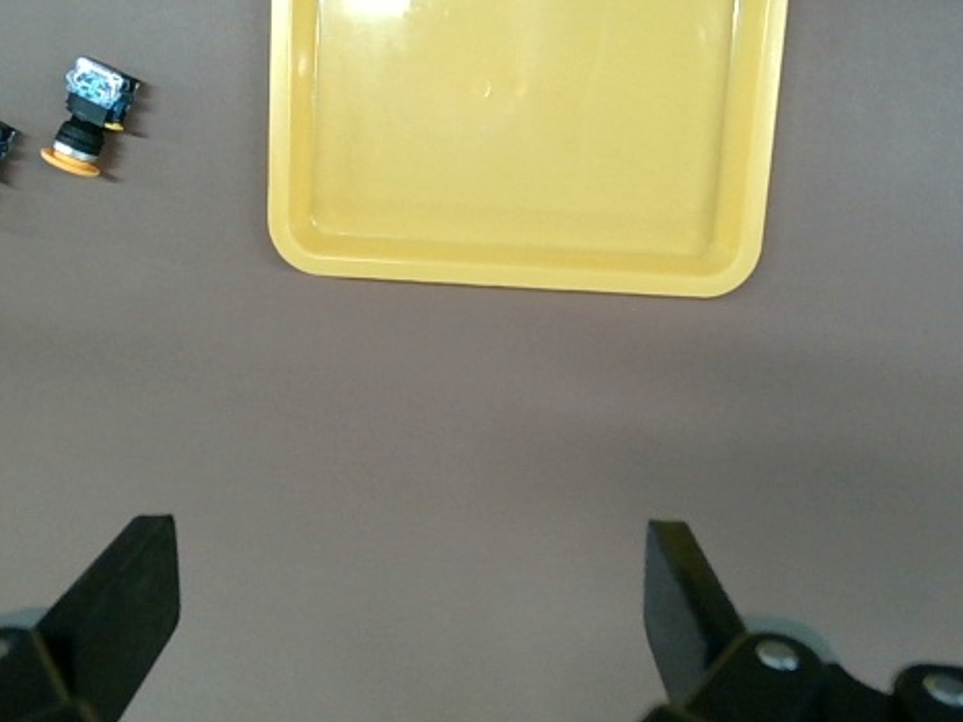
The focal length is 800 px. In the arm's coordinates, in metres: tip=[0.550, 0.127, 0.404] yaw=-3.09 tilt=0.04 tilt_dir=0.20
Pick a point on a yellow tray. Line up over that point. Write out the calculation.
Yellow tray: at (523, 68)
Where the gripper would land: (474, 265)
Offset right in the image ≈ 0.035 m
Offset up in the image ≈ 0.134 m
Image right, in the arm's axes = (cos(yaw), sin(yaw)) = (cos(-3.09), sin(-3.09)) = (-0.999, -0.052)
Image up, in the arm's axes = (-sin(yaw), cos(yaw)) = (0.052, -0.999)
Move = offset right · image right + offset up · image up = 0.035 · (-0.999, -0.052) + 0.134 · (0.052, -0.999) = (-0.028, -0.136) m
Target = tip + move = (0.550, 0.127) + (-0.028, -0.136) = (0.522, -0.009) m
Length of the move = √((-0.028)² + (-0.136)²) = 0.139 m
Lined up to begin with (within 0.02 m)? 0.139 ≥ 0.02, so no
